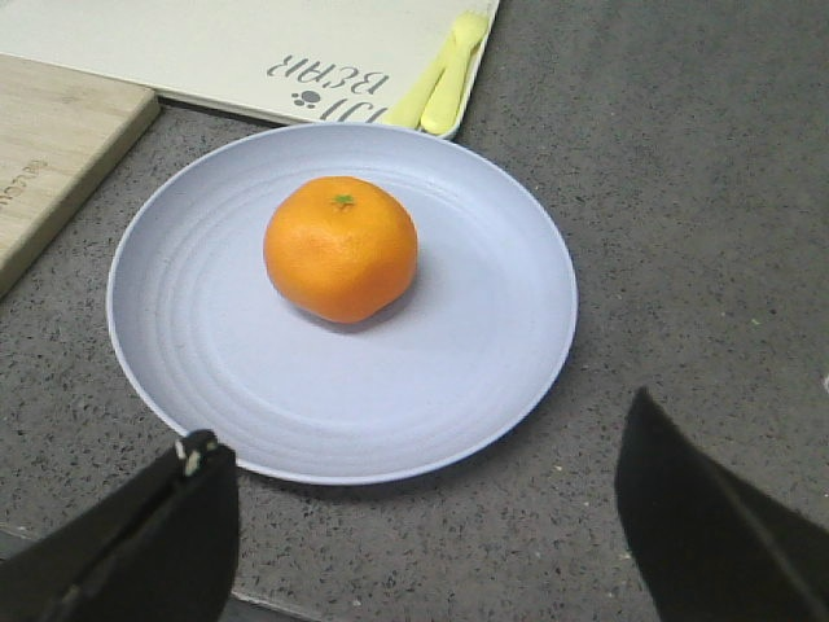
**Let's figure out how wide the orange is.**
It measures about 7.5 cm.

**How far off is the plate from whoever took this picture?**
About 31.3 cm.

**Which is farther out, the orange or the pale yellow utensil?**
The pale yellow utensil is the more distant one.

